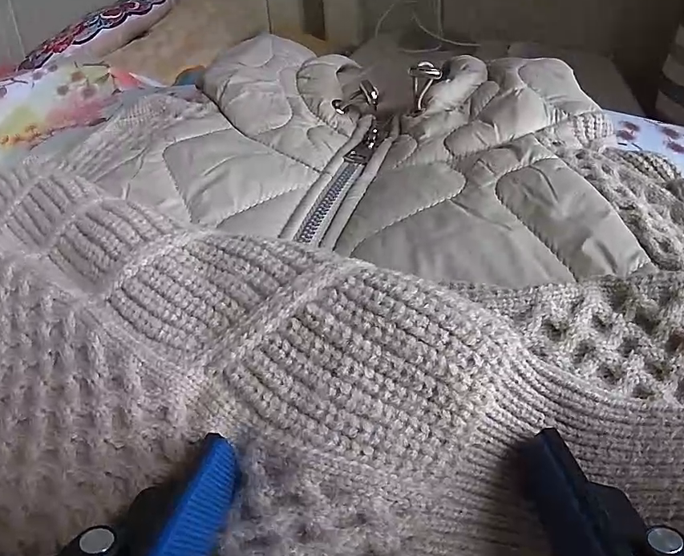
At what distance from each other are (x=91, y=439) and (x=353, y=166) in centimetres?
17.6

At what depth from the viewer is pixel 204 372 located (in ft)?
0.416

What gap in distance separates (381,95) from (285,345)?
0.200 metres

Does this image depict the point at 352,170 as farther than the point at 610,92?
No

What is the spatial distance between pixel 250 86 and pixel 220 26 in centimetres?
78.6

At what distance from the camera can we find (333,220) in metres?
0.209

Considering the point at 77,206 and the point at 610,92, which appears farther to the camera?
the point at 610,92

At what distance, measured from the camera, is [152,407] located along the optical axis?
0.118 metres

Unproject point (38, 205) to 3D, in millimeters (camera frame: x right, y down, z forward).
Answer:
(-142, -36, 199)

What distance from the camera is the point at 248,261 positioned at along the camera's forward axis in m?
0.149

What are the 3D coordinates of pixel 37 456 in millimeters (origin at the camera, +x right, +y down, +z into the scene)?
(-84, 46, 109)

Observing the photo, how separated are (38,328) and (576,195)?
0.205 meters

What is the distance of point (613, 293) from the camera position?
0.438ft

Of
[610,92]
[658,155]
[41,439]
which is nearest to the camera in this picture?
[41,439]

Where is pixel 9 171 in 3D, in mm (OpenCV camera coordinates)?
(-191, -65, 233)

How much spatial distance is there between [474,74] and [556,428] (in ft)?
0.727

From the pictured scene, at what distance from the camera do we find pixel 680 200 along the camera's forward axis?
0.188m

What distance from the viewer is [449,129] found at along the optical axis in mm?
241

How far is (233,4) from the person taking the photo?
0.977 metres

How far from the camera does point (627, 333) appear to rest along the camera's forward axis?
0.406 ft

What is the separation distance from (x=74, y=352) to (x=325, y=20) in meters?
1.004

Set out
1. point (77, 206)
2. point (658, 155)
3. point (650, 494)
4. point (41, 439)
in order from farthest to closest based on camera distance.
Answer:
point (658, 155), point (77, 206), point (41, 439), point (650, 494)
